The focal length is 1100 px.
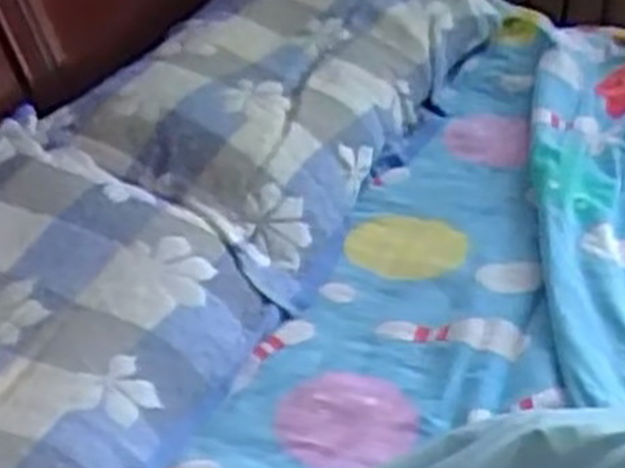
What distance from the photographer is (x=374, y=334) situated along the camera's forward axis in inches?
46.16

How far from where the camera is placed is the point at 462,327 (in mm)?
1164

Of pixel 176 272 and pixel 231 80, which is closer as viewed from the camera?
pixel 176 272

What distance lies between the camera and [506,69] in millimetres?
1529

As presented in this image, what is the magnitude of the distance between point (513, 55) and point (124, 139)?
58.7 cm

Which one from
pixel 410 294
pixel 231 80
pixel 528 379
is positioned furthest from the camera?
pixel 231 80

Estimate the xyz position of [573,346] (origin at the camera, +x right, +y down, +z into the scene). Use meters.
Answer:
(0.267, 0.116, 1.129)

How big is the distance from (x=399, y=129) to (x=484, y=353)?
1.314 feet

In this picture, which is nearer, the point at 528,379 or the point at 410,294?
the point at 528,379

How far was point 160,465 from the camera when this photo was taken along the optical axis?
3.335ft

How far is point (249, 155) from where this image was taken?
125.5cm

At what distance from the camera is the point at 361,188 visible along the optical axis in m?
1.385

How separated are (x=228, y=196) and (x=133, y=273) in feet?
0.518

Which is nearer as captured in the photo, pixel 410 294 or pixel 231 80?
pixel 410 294

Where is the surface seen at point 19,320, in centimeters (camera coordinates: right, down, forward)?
(-29.1, 8.6, 108.0)

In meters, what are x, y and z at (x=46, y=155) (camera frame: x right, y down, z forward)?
(-0.307, -0.090, 1.256)

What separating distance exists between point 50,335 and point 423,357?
38.2 centimetres

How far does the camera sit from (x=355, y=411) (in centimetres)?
109.2

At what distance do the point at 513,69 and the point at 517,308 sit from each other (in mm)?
458

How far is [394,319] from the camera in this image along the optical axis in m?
1.192

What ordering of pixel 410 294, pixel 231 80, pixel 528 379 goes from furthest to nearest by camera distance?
1. pixel 231 80
2. pixel 410 294
3. pixel 528 379

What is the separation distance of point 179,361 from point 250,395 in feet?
0.270

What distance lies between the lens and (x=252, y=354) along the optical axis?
115.5 centimetres
